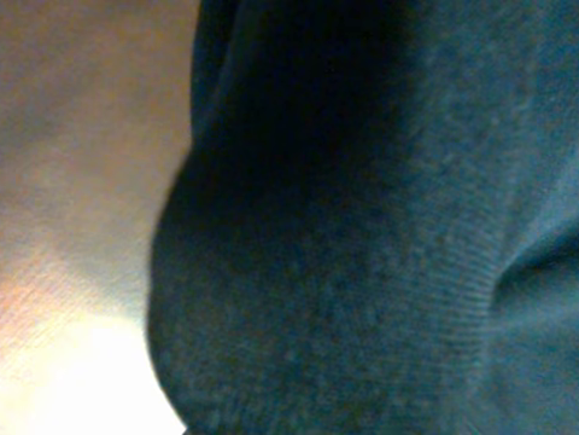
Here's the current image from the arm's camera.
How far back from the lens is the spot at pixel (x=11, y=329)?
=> approximately 15.6 centimeters
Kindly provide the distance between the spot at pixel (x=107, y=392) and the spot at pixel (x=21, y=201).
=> approximately 9.1 centimeters
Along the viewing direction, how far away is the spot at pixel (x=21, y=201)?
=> approximately 13.1 centimeters
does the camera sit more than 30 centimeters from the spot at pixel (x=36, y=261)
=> no
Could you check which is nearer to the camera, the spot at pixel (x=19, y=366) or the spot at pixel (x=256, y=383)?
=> the spot at pixel (x=256, y=383)
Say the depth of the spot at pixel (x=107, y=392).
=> approximately 17.1 centimeters
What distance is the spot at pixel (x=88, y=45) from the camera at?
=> approximately 11.0 centimeters
